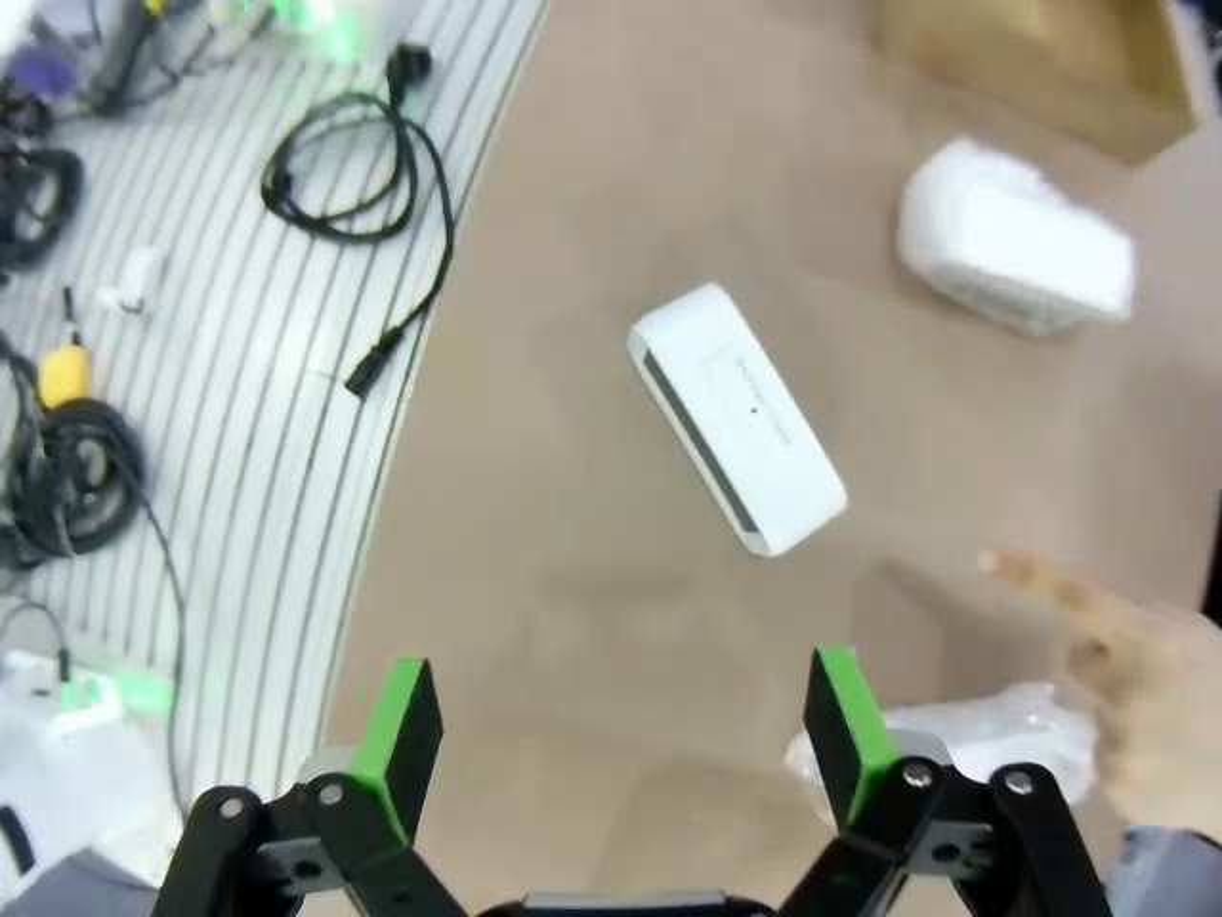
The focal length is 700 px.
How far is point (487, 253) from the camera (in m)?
0.40
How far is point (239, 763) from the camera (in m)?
0.52
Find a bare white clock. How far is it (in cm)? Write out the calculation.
Pixel: (739, 446)
Opposite edges: (666, 304), (807, 536)
Span in pixels = sqrt((807 - 666)^2 + (536 - 304)^2) = 271 px
Real span ≈ 13.2 cm
Distance from the camera = focal length * real span / span in pixels = 700 * 13.2 / 271 = 34.1 cm
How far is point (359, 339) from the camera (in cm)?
53.1
